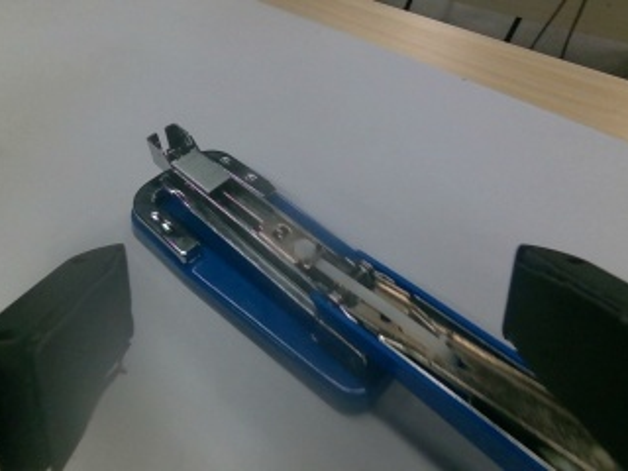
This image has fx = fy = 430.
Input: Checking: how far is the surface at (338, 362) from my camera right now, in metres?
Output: 0.144 metres
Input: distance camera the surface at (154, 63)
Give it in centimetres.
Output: 28.5 centimetres
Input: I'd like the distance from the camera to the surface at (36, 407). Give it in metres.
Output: 0.056 metres
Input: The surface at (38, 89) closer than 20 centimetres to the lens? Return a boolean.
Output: false
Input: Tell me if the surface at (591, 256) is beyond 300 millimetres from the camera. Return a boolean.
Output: false
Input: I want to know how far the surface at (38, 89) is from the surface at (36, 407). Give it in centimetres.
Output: 28.5 centimetres
